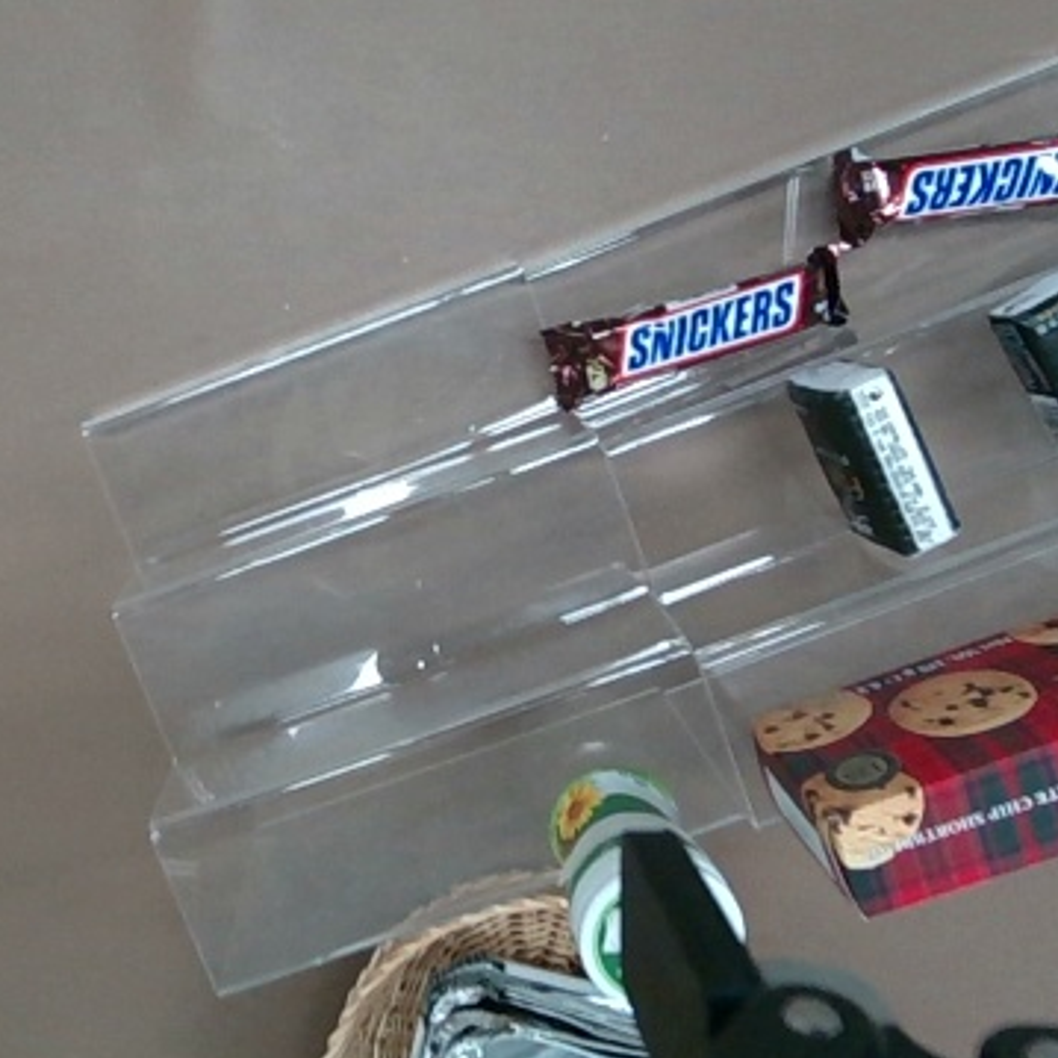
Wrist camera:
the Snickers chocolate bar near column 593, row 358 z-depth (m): 0.512
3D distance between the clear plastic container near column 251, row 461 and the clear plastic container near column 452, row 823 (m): 0.197
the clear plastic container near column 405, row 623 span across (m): 0.107
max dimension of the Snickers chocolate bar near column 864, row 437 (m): 0.085
